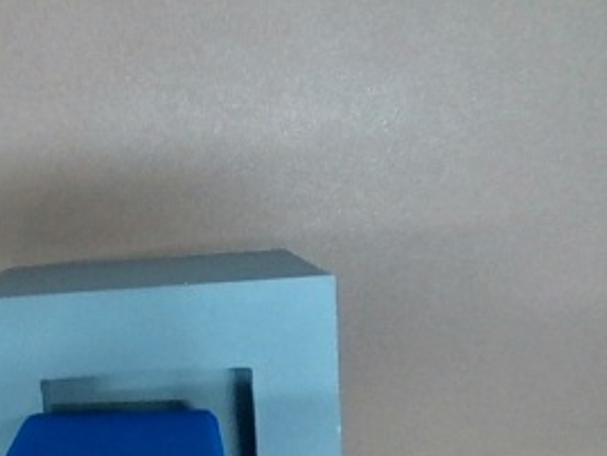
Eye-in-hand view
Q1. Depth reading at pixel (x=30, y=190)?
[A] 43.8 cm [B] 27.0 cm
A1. B

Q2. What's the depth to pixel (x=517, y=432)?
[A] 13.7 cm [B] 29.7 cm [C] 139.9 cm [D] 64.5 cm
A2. B

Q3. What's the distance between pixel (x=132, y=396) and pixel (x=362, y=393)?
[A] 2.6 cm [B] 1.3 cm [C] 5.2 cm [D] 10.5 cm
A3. D

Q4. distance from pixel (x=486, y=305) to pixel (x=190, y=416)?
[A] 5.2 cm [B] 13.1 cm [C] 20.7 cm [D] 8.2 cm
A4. B

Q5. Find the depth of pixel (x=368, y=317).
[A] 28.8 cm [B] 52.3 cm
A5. A

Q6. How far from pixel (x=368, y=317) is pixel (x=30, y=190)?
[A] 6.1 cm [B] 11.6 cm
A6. B

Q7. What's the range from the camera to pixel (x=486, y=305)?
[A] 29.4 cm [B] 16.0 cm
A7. A

